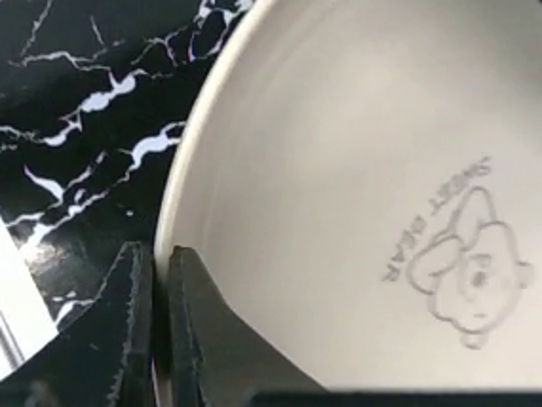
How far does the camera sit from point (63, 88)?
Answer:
roughly 34.4 cm
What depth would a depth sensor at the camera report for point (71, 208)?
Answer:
roughly 32.9 cm
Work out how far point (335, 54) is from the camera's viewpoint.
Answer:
roughly 15.8 cm
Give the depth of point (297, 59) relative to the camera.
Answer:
roughly 15.2 cm
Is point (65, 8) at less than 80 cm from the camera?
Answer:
yes
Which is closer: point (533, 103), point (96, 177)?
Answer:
point (533, 103)
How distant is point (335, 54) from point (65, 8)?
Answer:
roughly 23.7 cm
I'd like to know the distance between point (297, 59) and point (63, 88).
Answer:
roughly 21.9 cm
